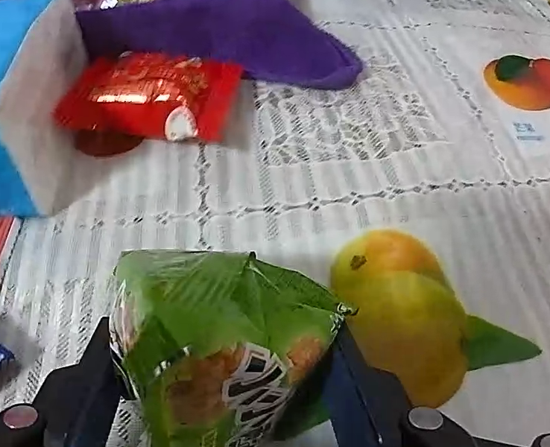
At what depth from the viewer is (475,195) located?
0.167 metres

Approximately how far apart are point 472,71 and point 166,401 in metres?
0.214

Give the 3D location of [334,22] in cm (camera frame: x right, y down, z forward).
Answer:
(3.5, -11.1, 23.8)

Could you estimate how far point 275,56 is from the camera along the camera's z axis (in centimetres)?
19.9

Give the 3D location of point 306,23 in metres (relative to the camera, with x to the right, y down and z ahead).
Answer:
(0.016, -0.091, 0.195)

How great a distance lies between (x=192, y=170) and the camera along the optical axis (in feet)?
0.575

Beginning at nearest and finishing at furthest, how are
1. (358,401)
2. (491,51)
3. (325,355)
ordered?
(358,401) < (325,355) < (491,51)

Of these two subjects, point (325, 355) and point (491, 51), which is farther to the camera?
point (491, 51)

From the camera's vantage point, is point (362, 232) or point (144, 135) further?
point (144, 135)

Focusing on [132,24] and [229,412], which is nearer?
[229,412]

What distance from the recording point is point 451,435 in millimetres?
74

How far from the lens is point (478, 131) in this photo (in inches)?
7.40

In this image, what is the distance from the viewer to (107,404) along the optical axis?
8.9 cm

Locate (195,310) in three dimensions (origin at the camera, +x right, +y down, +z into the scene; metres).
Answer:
(-0.015, 0.016, 0.085)

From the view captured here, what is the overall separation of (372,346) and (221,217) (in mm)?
69

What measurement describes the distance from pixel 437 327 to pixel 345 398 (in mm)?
56

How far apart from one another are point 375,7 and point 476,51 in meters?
0.067

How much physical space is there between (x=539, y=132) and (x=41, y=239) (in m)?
0.221

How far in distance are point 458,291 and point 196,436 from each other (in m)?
0.097

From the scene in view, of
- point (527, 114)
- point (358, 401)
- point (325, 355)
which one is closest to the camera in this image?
point (358, 401)

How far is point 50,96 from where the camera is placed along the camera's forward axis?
160mm

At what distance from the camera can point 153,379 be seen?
7.9cm

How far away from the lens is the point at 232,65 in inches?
7.85
